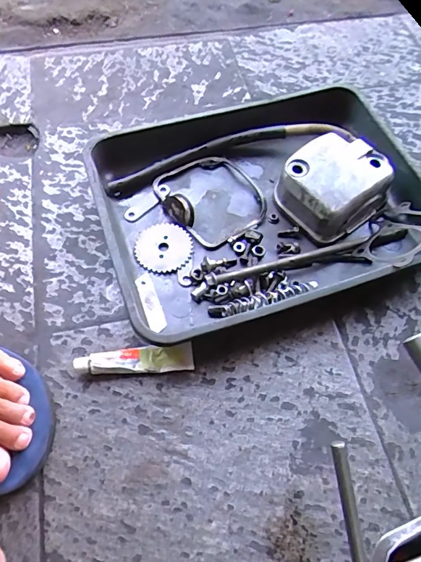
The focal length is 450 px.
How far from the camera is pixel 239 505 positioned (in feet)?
1.233

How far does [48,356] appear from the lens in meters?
0.441

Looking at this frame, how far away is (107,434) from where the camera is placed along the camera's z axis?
40.2 cm

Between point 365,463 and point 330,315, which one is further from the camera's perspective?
point 330,315

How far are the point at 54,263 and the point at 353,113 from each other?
0.403 m

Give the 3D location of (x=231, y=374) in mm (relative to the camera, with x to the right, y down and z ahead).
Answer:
(20, 90, 432)

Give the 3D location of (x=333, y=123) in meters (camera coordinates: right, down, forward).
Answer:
(0.146, -0.187, 0.533)

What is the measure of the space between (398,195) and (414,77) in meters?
0.251

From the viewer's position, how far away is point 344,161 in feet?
1.649

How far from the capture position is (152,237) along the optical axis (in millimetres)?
504

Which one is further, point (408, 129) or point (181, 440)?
point (408, 129)

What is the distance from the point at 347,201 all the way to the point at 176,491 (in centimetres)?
33.0

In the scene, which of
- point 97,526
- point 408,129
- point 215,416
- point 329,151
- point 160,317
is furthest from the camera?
point 408,129

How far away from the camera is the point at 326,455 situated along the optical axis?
0.398 m

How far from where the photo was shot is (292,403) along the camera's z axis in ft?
1.381

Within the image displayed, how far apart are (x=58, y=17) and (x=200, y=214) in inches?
21.93

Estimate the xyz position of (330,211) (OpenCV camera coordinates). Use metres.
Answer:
(0.127, -0.073, 0.474)

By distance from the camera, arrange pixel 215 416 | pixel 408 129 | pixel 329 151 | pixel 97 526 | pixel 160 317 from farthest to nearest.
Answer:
pixel 408 129, pixel 329 151, pixel 160 317, pixel 215 416, pixel 97 526

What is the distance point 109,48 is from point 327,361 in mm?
576

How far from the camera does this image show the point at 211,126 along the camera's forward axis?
557 mm

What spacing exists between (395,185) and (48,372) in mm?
445

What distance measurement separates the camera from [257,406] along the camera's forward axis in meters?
0.419

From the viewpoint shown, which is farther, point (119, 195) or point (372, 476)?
point (119, 195)
